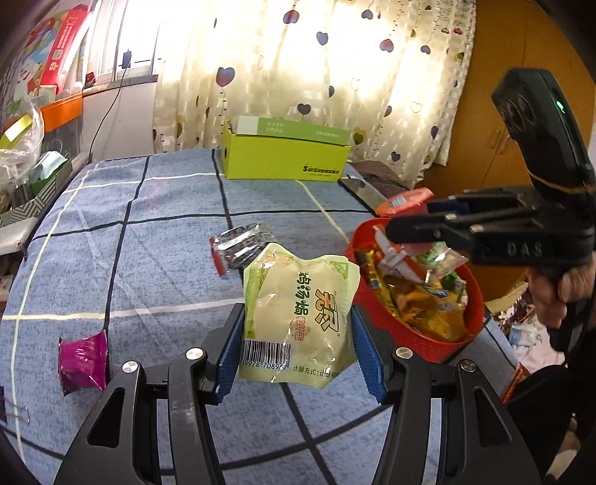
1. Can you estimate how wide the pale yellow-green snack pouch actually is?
4.8 cm
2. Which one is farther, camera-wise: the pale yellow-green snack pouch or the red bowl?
The red bowl
